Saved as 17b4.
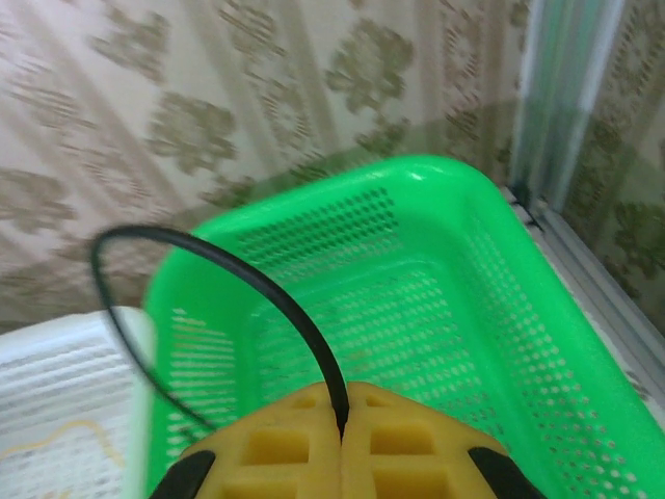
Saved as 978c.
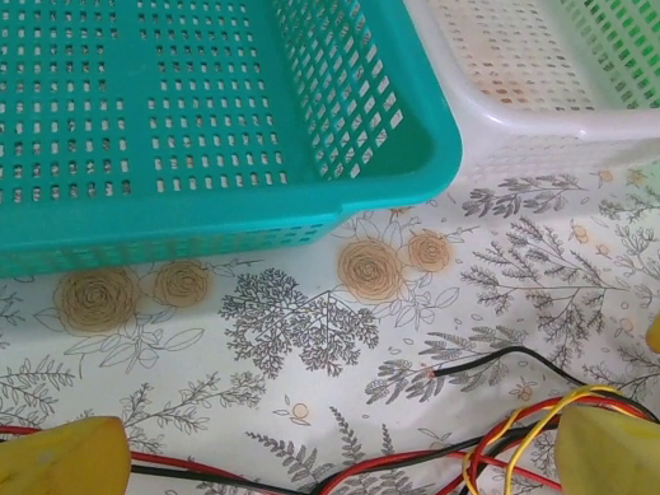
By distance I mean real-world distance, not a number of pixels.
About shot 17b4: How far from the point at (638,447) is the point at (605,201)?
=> About 23.3 cm.
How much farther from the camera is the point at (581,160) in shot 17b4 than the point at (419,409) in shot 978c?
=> 10.2 cm.
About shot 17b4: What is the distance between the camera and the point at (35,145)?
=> About 27.9 cm.
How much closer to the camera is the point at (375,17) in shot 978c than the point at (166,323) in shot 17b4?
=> 4.9 cm.
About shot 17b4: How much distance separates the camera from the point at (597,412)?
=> About 20.0 cm.
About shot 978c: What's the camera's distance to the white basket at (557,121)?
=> About 22.8 cm.
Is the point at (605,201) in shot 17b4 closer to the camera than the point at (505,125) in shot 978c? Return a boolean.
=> False
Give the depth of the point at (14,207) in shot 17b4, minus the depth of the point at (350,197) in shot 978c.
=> 13.1 cm.
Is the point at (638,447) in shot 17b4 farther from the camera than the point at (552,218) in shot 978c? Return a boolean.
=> False
